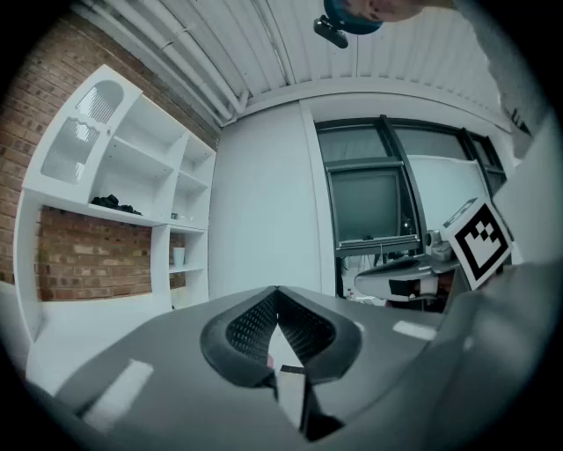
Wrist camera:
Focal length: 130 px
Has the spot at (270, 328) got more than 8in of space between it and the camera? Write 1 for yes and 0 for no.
0
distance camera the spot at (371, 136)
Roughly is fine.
about 126cm
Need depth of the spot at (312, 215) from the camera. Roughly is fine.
about 100cm
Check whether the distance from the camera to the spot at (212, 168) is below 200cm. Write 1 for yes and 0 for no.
1
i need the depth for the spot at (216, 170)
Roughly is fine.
about 141cm
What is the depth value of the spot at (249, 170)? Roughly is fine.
about 126cm
